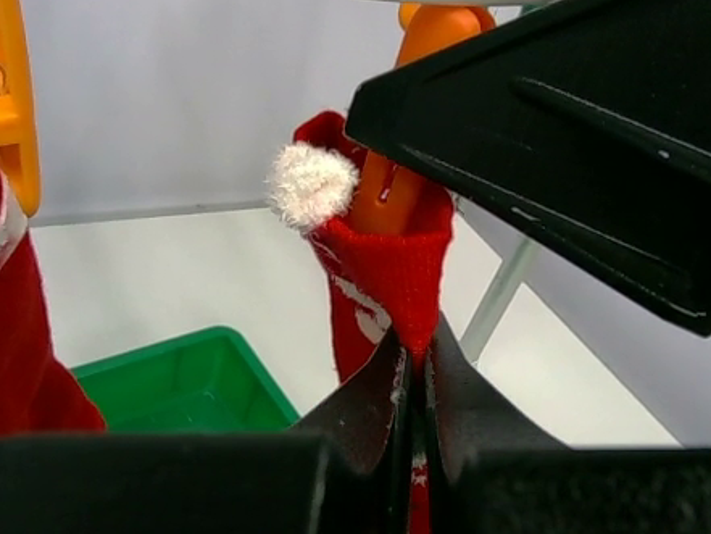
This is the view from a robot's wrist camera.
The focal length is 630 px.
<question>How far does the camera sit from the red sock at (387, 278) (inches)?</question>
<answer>4.8</answer>
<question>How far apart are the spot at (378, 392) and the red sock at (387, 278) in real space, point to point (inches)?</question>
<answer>1.1</answer>
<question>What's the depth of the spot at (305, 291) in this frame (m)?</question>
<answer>0.680</answer>
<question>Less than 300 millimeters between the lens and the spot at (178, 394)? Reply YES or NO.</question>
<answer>NO</answer>
